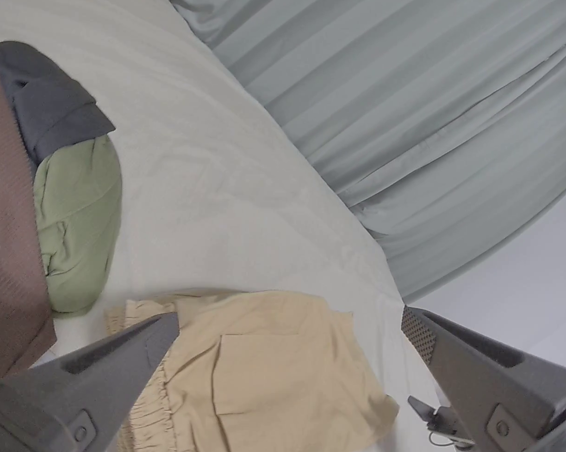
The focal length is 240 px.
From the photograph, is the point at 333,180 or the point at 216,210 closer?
the point at 216,210

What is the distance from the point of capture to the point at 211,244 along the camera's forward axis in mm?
299

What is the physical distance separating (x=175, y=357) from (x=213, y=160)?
32.5cm

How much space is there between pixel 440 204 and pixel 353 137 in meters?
0.78

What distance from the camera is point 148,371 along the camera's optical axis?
0.07 m

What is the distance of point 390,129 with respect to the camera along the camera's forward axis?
3.551 ft

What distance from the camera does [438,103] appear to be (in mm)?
971

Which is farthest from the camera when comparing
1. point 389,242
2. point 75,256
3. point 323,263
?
point 389,242

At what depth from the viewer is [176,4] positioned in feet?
2.11

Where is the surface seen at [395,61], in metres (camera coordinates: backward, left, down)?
(-0.845, -0.506, -0.715)

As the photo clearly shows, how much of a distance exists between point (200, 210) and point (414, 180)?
131.9 cm

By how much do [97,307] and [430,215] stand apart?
1679 mm

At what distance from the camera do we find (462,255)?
67.46 inches

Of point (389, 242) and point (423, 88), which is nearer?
point (423, 88)

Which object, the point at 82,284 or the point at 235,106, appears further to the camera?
the point at 235,106

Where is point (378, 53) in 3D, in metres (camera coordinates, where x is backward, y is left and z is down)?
(-0.827, -0.416, -0.735)

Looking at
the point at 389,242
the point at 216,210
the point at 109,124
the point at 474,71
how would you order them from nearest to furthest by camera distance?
the point at 109,124, the point at 216,210, the point at 474,71, the point at 389,242

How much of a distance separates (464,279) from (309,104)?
192.8cm

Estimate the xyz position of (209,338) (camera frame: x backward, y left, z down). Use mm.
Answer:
(-193, 62, 96)

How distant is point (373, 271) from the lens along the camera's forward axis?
1019 millimetres

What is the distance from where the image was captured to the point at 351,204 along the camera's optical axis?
1.36m

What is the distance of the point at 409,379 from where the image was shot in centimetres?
64.0

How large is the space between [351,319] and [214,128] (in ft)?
1.70
